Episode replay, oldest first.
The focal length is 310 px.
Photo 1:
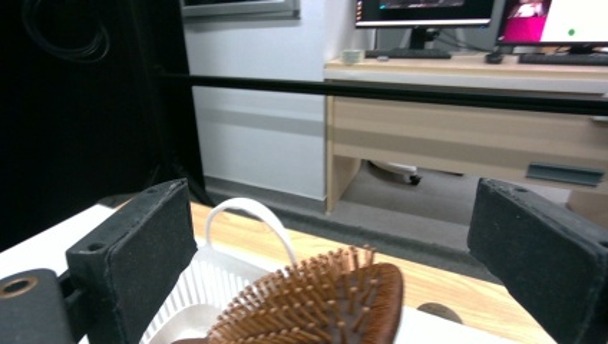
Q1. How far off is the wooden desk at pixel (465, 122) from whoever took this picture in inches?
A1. 46.6 in

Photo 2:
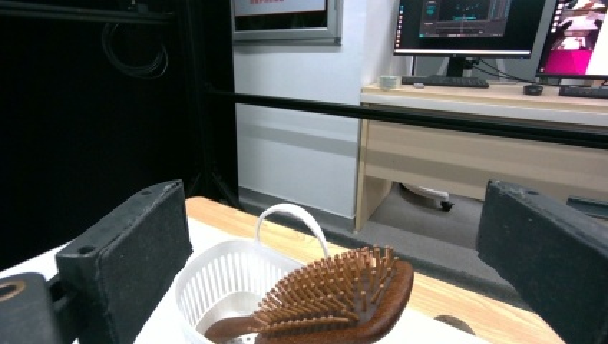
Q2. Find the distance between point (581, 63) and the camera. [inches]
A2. 48.0 in

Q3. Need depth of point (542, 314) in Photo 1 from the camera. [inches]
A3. 2.8 in

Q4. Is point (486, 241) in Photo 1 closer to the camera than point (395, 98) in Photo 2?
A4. yes

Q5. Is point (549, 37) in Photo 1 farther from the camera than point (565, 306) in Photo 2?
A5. yes

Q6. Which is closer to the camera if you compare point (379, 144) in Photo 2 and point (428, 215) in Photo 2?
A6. point (379, 144) in Photo 2

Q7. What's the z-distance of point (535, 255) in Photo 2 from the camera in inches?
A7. 2.9 in

